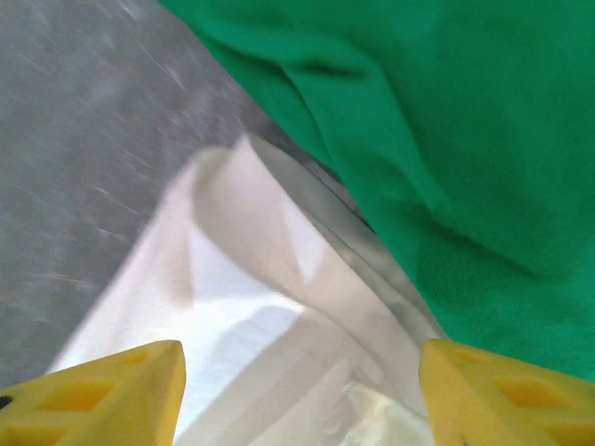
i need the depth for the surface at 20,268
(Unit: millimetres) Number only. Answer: 177
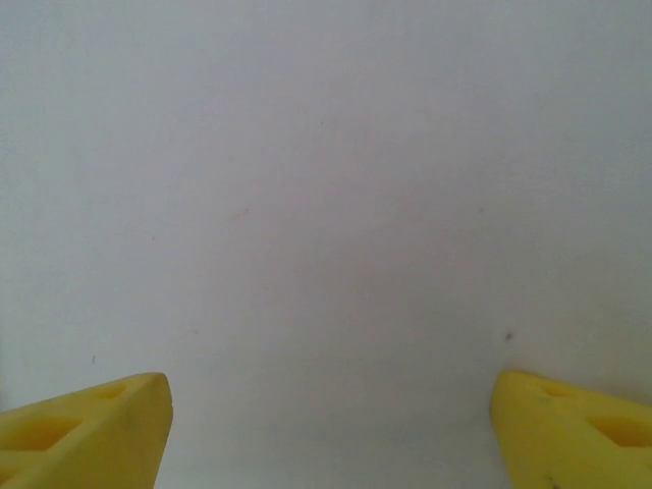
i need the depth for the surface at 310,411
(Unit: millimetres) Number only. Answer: 118
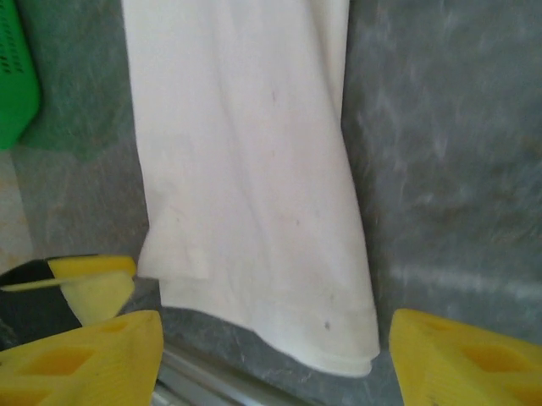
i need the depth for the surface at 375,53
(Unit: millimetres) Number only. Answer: 137
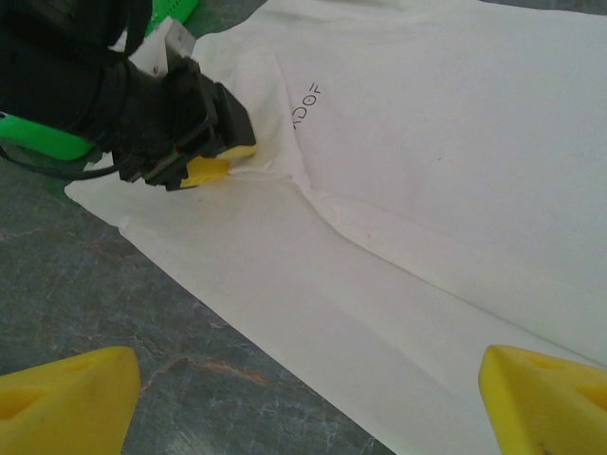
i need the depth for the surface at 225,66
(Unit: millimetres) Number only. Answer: 443
